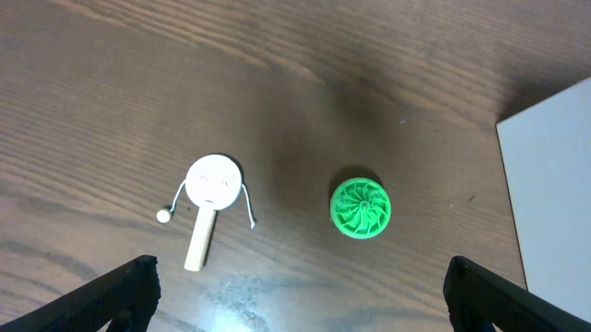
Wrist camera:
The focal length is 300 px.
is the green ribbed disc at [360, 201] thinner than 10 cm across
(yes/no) yes
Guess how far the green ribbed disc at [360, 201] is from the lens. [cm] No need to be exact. Approximately 25 cm.
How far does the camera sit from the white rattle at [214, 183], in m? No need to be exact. Maybe 0.27 m.
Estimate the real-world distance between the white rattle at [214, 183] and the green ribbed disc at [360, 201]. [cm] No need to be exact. Straight line: 13 cm.
